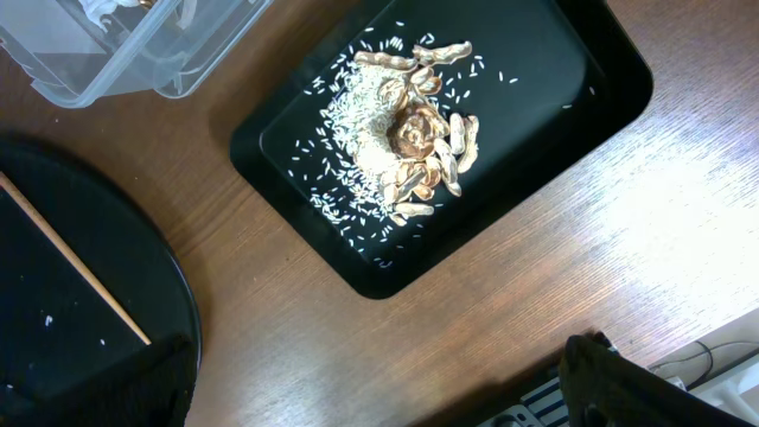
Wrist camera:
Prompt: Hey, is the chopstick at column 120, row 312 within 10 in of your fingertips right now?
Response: Nope.

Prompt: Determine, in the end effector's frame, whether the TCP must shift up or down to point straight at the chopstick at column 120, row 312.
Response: down

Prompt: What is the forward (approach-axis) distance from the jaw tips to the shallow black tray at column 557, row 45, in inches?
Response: 9.6

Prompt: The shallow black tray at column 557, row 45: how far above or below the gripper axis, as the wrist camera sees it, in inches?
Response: up 2.6

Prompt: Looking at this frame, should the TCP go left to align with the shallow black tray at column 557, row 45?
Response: Nope.

